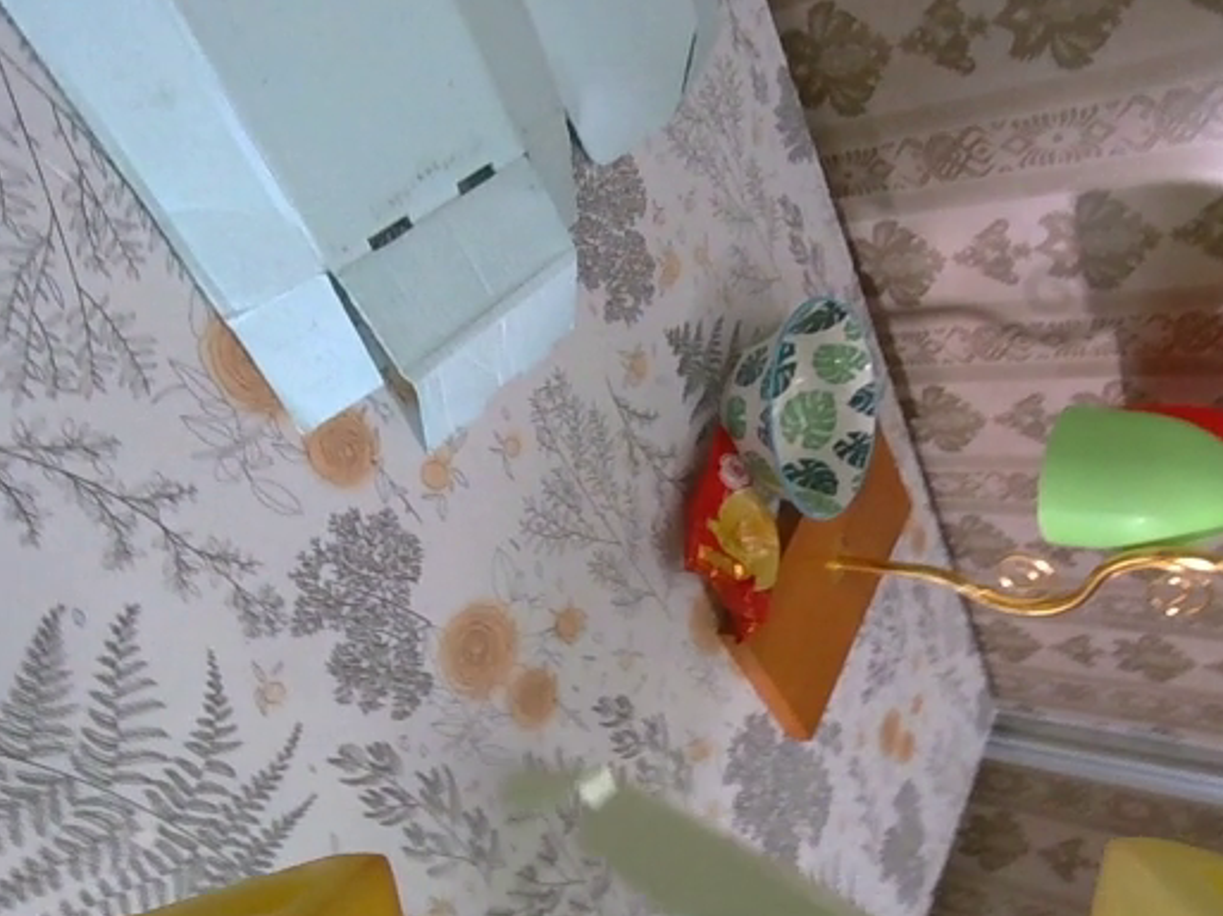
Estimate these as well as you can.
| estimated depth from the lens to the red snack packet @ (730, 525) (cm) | 51.6 |
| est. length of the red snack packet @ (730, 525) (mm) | 113 |
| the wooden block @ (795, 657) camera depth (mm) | 588 |
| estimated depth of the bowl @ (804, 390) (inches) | 22.3 |
